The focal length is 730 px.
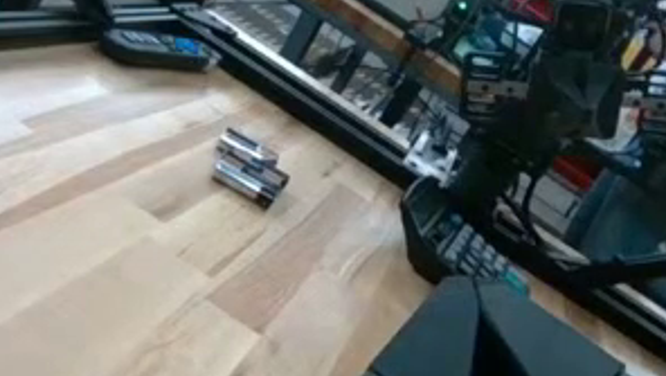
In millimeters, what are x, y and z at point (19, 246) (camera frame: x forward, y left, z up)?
(385, 156, -29)

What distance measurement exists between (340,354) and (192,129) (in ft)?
0.842

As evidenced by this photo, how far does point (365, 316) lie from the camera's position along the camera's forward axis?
501 mm

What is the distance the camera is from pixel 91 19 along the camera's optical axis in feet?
2.146

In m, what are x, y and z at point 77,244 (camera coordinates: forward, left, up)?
(0.409, 0.136, -0.030)

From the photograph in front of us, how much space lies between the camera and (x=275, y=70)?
2.708 feet

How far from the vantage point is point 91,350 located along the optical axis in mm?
347

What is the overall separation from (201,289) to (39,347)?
0.112 m

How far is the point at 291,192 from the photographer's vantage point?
0.613m

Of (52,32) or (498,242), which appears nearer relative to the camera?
(52,32)

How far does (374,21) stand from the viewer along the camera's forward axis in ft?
5.656

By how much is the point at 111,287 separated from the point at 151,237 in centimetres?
6.3

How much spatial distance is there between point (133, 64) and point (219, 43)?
5.95 inches

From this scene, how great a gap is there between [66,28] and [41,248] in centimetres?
29.3

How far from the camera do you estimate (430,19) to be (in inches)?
72.14

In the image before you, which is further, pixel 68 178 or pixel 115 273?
pixel 68 178

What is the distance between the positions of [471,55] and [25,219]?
355 mm

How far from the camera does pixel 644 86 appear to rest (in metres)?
0.583

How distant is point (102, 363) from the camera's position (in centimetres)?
34.4

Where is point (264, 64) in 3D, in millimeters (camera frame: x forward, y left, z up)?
(826, 74, 138)

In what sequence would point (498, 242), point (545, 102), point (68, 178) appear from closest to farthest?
point (68, 178) → point (545, 102) → point (498, 242)

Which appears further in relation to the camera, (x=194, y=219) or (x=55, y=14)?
(x=55, y=14)

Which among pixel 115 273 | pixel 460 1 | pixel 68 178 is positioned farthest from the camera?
pixel 460 1
